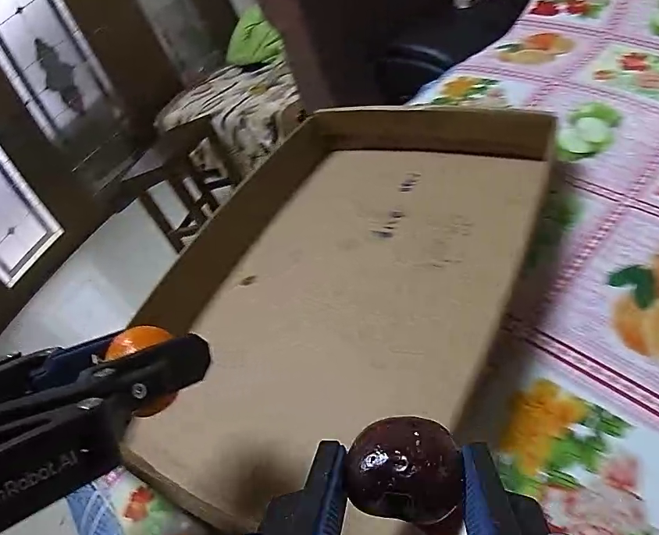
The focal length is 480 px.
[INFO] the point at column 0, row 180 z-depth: 2.38 m
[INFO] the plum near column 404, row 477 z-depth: 0.10 m
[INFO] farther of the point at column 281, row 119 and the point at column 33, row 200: the point at column 33, row 200
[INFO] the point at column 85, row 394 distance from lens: 0.13 m
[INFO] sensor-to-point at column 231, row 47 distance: 2.48 m
